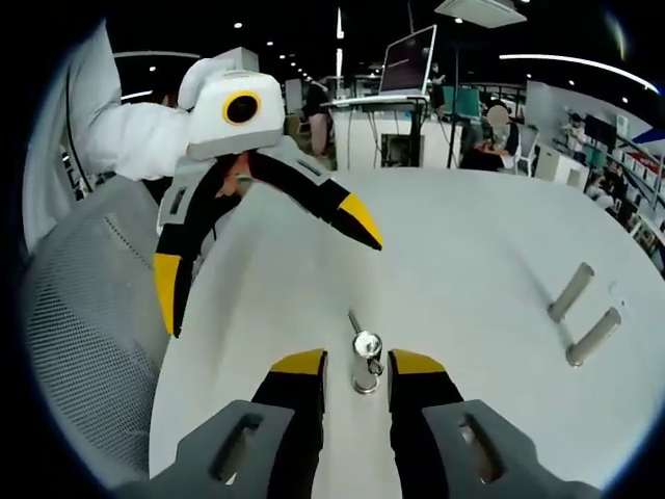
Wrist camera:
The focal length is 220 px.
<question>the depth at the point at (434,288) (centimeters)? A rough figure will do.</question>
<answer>20 centimeters.</answer>
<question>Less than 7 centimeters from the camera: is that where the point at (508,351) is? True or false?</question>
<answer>False.</answer>
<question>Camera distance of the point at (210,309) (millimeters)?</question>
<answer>188 millimeters.</answer>
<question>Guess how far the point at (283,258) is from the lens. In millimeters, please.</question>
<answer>243 millimeters.</answer>
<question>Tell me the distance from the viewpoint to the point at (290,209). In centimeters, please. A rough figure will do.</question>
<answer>34 centimeters.</answer>
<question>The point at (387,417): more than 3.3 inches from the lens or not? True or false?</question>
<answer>True.</answer>
